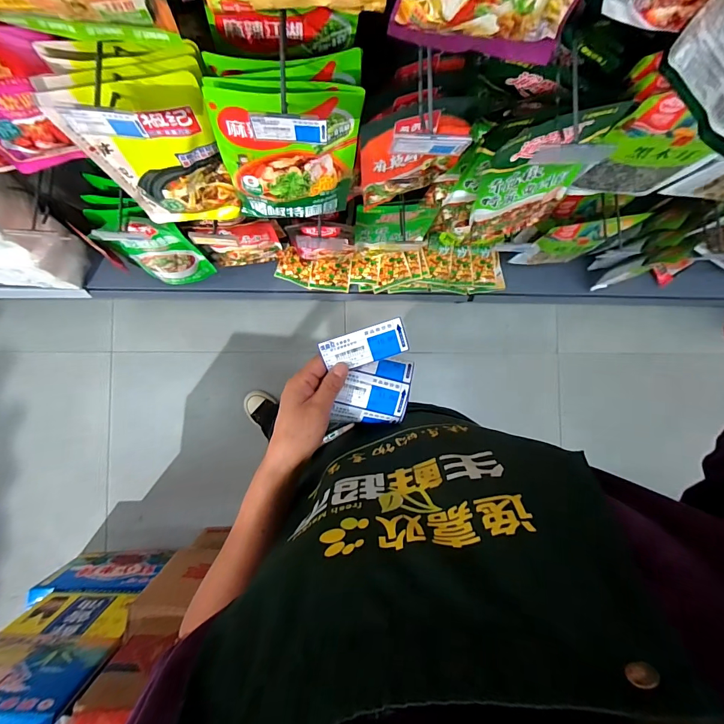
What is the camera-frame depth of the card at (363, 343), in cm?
39.6
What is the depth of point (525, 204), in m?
0.695
